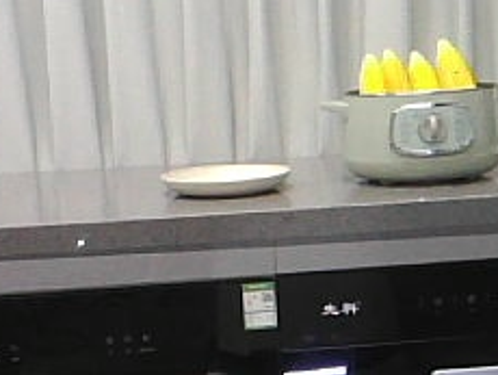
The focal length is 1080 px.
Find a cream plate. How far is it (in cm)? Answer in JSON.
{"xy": [239, 178], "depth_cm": 165.2}
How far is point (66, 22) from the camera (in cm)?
193.7
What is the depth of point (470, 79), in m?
1.627
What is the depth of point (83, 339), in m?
1.430
